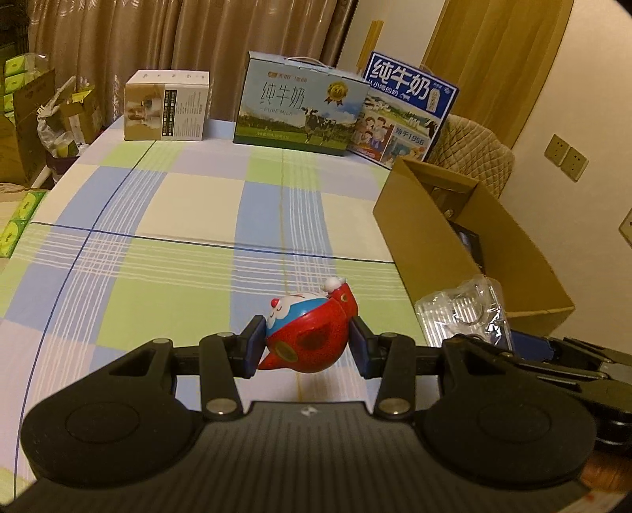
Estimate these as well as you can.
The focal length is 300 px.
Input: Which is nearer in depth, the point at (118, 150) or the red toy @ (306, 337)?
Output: The red toy @ (306, 337).
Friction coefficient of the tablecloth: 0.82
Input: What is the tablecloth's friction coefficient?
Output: 0.82
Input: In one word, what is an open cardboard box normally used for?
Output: Storage
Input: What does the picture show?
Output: A black gripper holds a red and blue toy over a table with a checked tablecloth, with several boxes around it.
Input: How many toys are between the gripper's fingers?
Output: One
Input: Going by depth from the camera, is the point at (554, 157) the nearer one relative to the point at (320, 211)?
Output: No.
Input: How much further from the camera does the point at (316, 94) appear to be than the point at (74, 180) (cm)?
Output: 17.7 centimeters.
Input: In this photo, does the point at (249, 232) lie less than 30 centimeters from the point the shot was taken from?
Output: No.
